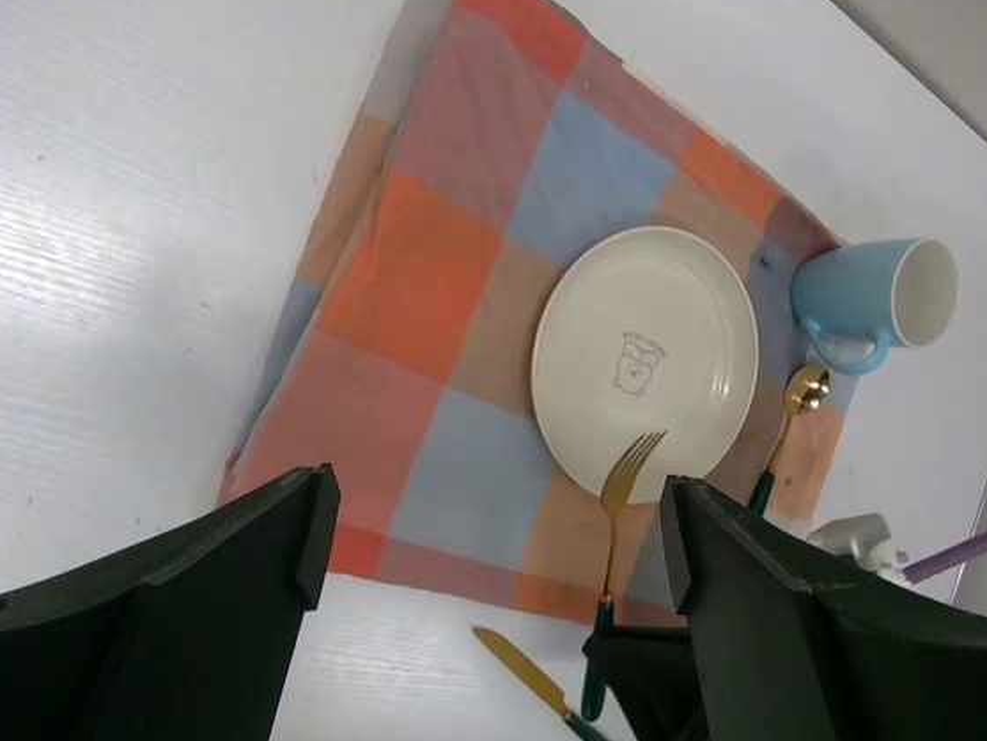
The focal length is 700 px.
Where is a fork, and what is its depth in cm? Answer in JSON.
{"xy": [622, 475], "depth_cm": 52.3}
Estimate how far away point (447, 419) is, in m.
0.455
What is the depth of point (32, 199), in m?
0.339
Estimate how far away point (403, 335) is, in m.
0.429
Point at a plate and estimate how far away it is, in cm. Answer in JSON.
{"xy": [647, 341], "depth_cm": 51.7}
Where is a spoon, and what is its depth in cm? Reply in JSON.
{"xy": [808, 385], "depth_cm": 59.1}
